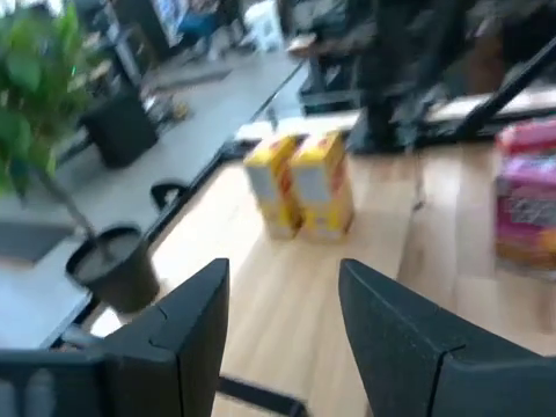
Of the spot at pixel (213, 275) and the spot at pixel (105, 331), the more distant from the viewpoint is the spot at pixel (105, 331).
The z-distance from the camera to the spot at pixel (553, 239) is 38.0cm.
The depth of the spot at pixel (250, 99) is 430.1cm.
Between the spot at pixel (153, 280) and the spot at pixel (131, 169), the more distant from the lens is the spot at pixel (131, 169).
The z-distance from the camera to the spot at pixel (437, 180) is 61.4cm.
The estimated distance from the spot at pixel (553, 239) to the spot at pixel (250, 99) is 416.6cm.
